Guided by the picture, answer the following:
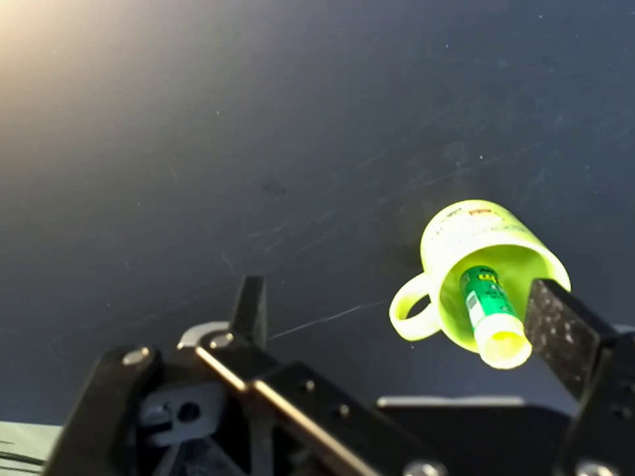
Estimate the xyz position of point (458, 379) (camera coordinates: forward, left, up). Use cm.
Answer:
(45.7, -13.1, -13.2)

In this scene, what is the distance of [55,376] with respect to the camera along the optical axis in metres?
0.499

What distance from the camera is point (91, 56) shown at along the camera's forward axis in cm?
38.1

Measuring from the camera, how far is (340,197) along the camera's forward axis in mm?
403

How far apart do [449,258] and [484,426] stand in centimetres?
23.8

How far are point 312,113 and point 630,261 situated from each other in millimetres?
285

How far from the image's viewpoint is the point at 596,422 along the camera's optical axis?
82mm

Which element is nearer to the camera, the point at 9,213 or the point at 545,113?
the point at 545,113

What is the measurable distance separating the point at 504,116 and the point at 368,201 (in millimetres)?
121

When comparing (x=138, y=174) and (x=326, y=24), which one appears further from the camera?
(x=138, y=174)

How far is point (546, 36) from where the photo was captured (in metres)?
0.349

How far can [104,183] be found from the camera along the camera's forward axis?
0.418 m

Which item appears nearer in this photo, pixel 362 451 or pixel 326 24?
pixel 362 451

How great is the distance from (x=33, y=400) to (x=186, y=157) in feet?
1.081

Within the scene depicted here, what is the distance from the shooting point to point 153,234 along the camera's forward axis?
0.431 meters

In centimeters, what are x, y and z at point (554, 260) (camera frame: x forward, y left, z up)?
(30.6, -14.8, -1.4)

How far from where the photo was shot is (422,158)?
1.268ft
